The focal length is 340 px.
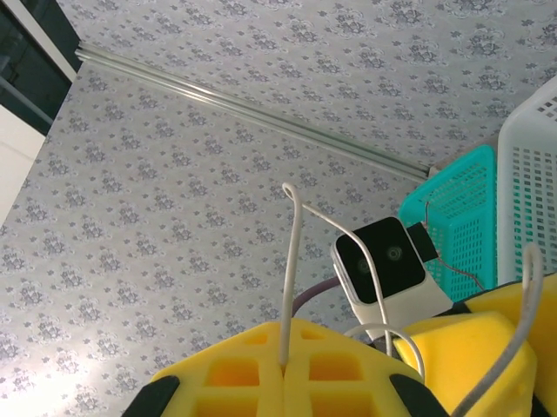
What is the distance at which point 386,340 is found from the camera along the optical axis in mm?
138

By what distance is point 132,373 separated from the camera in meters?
0.749

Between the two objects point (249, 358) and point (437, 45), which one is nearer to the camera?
point (249, 358)

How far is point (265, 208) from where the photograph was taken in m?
0.862

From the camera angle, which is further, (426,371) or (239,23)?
(239,23)

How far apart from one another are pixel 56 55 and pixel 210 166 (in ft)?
7.840

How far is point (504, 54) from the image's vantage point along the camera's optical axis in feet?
1.662

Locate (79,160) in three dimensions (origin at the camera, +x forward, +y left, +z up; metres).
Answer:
(0.812, 0.481, 0.117)

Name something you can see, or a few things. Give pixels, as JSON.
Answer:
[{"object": "white cable", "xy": [291, 261]}]

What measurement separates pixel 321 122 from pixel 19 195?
2.424 feet

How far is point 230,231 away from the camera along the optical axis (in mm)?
838

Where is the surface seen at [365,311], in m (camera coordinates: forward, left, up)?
(0.186, -0.047, -0.056)

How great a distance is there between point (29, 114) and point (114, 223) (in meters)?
2.231

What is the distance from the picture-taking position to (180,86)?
33.99 inches

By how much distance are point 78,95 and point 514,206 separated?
3.086 ft

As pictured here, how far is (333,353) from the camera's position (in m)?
0.072

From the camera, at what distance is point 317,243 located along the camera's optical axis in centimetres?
86.6
